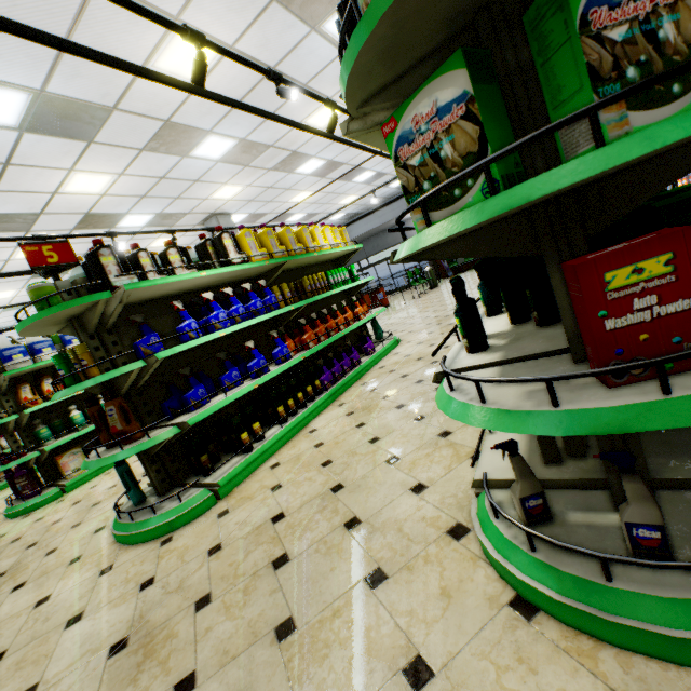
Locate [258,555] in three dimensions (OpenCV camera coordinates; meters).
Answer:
(-0.51, 1.24, 2.05)

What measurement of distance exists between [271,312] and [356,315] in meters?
1.86

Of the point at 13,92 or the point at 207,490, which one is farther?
the point at 13,92

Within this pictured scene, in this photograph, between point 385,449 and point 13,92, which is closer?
point 385,449

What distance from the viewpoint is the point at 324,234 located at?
5.44 meters

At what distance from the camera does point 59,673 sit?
1.74 metres

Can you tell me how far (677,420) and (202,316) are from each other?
141 inches

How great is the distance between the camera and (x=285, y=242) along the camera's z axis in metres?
4.53

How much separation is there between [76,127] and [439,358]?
6.37m

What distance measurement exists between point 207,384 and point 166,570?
1.64m

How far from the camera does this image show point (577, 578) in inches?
43.4

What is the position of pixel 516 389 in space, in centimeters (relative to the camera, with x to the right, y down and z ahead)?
(58, 15, 117)

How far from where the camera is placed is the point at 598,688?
0.95 m

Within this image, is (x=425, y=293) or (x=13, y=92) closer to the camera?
(x=13, y=92)

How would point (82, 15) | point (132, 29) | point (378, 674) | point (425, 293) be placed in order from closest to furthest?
point (378, 674), point (82, 15), point (132, 29), point (425, 293)

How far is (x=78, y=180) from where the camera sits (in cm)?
652

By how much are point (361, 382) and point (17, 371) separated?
4.86 meters

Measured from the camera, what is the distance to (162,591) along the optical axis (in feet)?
6.77

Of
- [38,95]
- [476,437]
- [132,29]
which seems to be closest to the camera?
[476,437]

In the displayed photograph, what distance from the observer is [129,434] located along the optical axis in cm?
270

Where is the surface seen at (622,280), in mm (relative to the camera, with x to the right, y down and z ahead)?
(712, -168, 888)

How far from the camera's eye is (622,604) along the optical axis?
3.31 ft

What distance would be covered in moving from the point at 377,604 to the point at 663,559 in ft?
3.34
